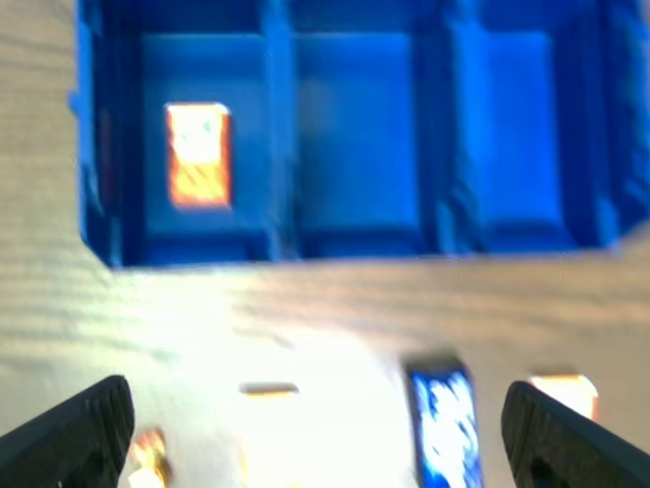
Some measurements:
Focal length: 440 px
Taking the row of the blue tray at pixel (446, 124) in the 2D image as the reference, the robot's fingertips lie below it.
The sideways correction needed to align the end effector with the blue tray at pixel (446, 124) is 6.6cm right.
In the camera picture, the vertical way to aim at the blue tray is up.
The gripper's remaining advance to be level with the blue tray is 19.0cm.
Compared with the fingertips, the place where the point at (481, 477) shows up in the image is lower.
